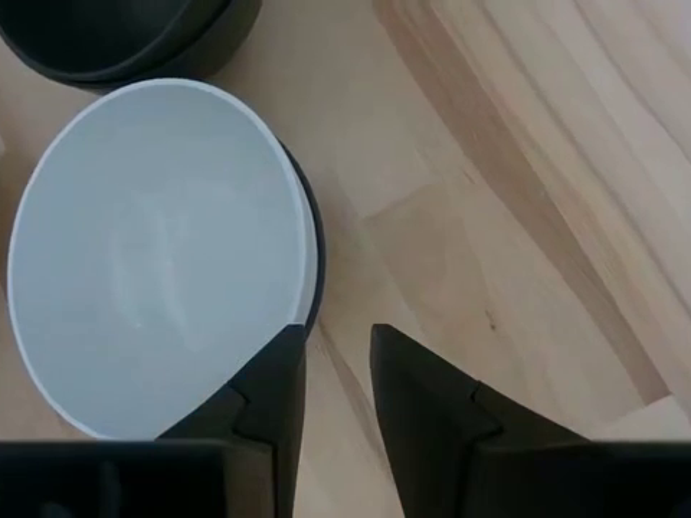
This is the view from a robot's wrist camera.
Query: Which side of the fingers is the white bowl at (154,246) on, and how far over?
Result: 9.2 cm left.
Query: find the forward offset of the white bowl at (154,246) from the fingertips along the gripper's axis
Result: Approximately 14.9 cm.
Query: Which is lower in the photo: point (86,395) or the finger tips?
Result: Point (86,395).
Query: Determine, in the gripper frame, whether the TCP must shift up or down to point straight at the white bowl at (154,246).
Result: Down.
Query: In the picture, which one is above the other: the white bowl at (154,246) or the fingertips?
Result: The white bowl at (154,246).
